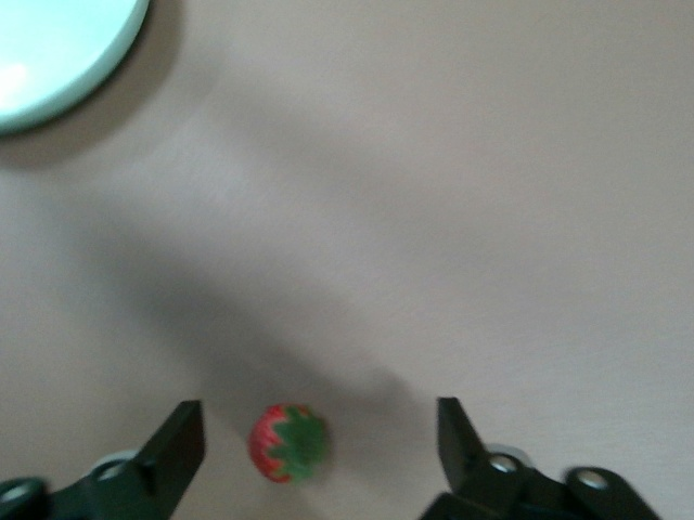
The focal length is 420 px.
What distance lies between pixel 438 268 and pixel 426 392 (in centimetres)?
5.8

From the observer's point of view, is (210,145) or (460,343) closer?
(460,343)

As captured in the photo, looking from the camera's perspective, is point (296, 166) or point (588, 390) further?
point (296, 166)

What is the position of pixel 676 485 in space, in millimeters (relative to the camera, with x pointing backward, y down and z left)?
(-166, 89, -130)

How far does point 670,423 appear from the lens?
0.565 feet

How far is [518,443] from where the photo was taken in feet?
0.58

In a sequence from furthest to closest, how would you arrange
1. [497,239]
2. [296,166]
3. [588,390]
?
[296,166], [497,239], [588,390]

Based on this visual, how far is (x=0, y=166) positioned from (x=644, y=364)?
362 mm

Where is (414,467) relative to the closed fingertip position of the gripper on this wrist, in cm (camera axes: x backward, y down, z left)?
(-1.7, 2.9, -3.9)

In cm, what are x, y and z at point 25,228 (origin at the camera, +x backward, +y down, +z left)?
(-23.9, -1.9, 18.6)

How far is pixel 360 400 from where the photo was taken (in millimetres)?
190

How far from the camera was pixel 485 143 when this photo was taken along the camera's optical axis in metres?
0.22

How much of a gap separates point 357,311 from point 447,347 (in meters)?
0.04

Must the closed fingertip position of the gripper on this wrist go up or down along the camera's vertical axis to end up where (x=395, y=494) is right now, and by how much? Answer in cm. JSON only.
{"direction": "down", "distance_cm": 4.0}

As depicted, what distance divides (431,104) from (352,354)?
0.14 metres

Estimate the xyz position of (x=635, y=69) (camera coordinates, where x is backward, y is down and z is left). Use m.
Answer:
(-0.215, -0.099, -0.148)

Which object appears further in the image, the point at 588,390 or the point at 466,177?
the point at 466,177

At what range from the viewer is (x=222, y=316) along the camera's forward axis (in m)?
0.21

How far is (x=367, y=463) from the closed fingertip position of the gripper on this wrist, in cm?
3.9

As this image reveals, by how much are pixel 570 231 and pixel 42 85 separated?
30.4 centimetres

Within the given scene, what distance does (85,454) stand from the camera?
7.83 inches

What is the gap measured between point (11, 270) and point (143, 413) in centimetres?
11.7

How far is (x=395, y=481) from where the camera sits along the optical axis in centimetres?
18.0

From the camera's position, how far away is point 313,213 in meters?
0.22

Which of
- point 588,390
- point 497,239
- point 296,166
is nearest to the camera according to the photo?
point 588,390

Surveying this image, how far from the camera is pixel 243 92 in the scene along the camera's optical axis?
0.24 meters

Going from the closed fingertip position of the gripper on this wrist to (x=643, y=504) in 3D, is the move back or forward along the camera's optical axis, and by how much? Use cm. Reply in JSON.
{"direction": "back", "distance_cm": 7.2}
